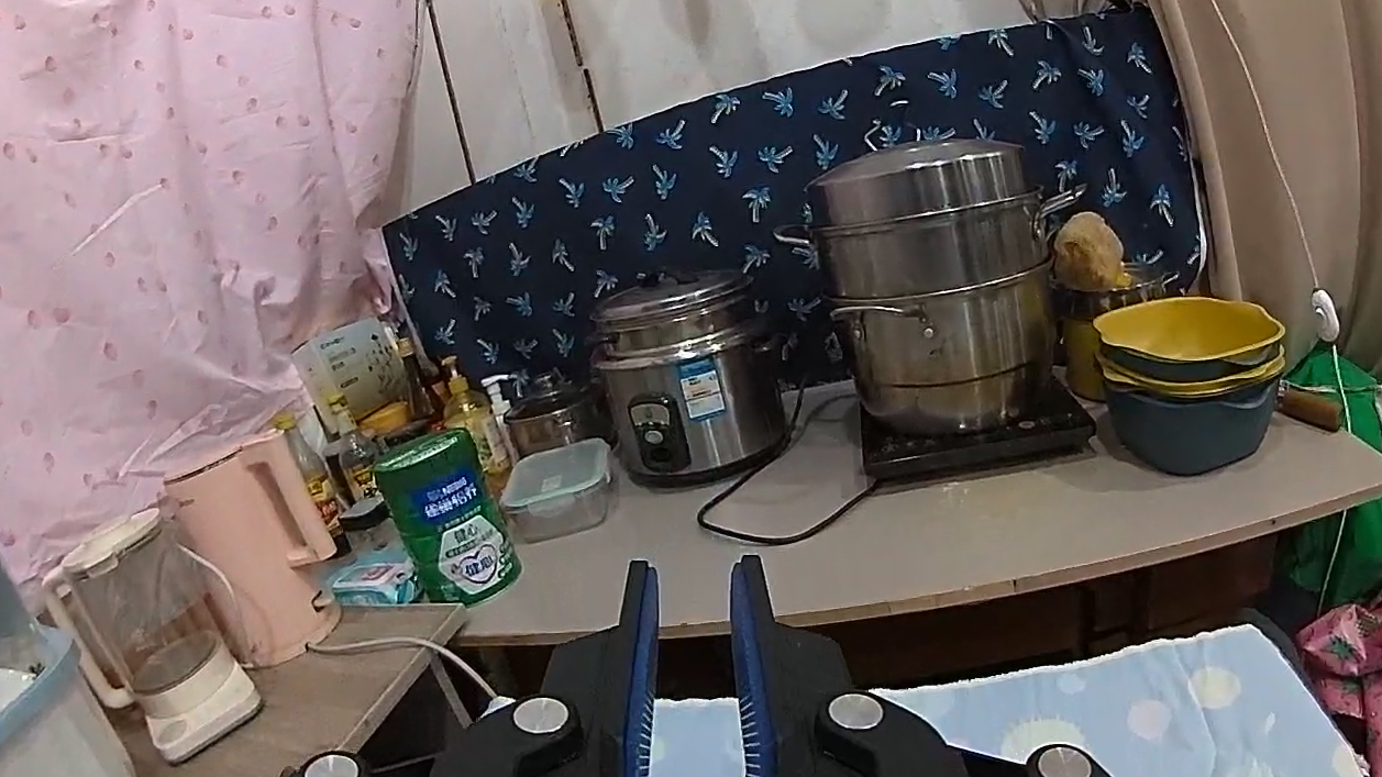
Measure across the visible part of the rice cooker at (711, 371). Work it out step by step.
Real span ≈ 23.8 cm
Endpoints: (608, 402), (776, 353)
Span in pixels = sqrt((776 - 608)^2 + (402 - 353)^2) = 175 px
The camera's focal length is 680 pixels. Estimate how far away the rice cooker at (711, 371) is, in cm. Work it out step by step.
Distance = focal length * real span / span in pixels = 680 * 23.8 / 175 = 92.5 cm
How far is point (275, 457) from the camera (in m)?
0.623
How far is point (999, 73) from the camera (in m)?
0.896
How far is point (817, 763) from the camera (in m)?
0.072
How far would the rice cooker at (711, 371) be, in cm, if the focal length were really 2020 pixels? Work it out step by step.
Distance = focal length * real span / span in pixels = 2020 * 23.8 / 175 = 274.7 cm
